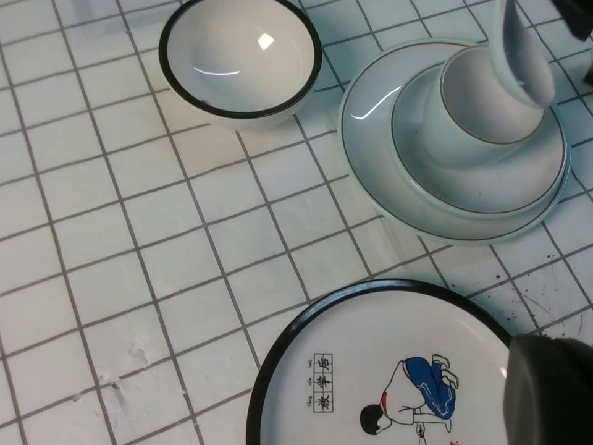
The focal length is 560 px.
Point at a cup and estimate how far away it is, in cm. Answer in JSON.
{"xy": [469, 117], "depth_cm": 38.1}
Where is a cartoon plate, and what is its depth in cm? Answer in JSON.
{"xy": [364, 345], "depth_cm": 37.5}
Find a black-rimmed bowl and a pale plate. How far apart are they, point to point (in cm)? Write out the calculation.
Black-rimmed bowl: pixel (240, 55), depth ≈ 43.0 cm
Pale plate: pixel (370, 155), depth ≈ 42.5 cm
Difference across the image ≈ 12.7 cm
Depth difference = 43.0 - 42.5 = 0.5 cm
Straight-line distance = √(difference across the image² + depth difference²) = √(12.7² + 0.5²) = 12.7 cm
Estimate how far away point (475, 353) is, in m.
0.380
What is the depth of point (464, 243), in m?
0.399
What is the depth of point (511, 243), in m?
0.424
